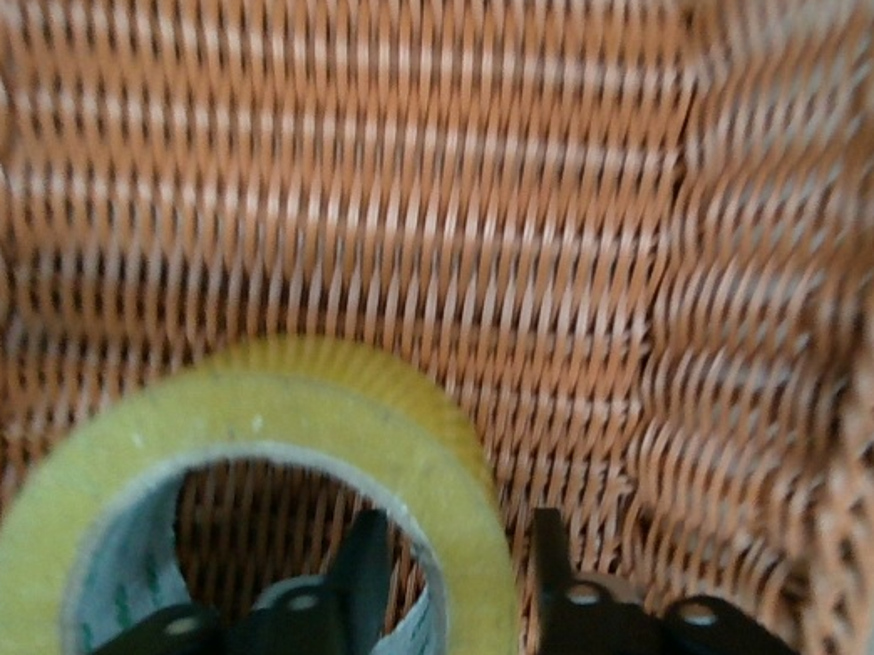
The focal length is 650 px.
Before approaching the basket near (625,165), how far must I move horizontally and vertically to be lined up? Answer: Adjust 4.4 centimeters to the right and 9.6 centimeters up.
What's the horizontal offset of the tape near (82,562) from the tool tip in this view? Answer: Around 7.3 centimeters to the left.
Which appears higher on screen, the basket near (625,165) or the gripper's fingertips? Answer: In the frame, the basket near (625,165) appears higher than the gripper's fingertips.
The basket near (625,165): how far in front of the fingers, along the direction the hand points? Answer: The basket near (625,165): 2.0 centimeters.
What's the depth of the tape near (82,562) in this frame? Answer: 12.8 centimeters, roughly.
